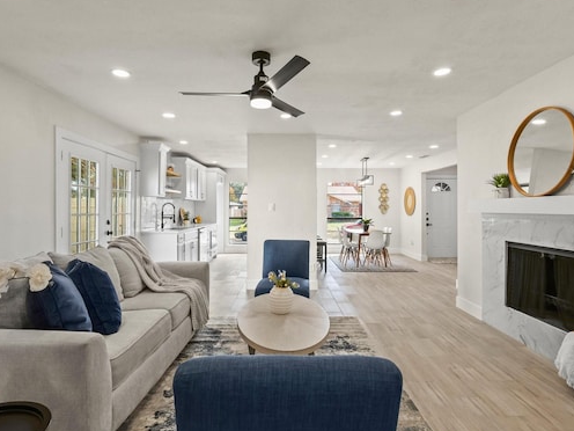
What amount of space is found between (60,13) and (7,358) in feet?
6.51

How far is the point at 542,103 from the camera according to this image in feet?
10.3

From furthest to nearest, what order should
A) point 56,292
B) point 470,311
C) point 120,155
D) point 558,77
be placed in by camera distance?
point 120,155 > point 470,311 > point 558,77 > point 56,292

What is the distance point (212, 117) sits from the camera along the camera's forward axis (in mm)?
4502

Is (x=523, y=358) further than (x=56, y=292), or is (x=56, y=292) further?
(x=523, y=358)

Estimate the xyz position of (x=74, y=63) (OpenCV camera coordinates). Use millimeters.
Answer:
(-1757, -1259, 2858)

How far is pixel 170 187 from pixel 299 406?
22.6ft

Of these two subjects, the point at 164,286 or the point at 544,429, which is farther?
the point at 164,286

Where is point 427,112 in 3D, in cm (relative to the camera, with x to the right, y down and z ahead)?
(176, -128, 436)

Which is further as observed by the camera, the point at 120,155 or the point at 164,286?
the point at 120,155

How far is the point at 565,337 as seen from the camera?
8.78ft

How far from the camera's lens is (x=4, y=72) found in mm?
2957

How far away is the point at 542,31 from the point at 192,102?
317 centimetres

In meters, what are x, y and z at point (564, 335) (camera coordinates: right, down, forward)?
(2.30, 0.99, 2.92)

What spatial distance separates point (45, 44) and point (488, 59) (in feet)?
11.2

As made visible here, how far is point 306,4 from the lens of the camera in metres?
2.03

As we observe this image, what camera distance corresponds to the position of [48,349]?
5.23 ft

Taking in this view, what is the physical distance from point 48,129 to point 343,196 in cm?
800

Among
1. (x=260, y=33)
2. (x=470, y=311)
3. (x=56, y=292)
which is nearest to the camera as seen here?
(x=56, y=292)

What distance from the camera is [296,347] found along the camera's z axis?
79.4 inches

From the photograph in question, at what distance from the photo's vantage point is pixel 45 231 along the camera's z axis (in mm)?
3516

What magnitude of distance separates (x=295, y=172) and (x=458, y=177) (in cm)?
233

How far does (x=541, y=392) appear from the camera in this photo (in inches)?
98.3
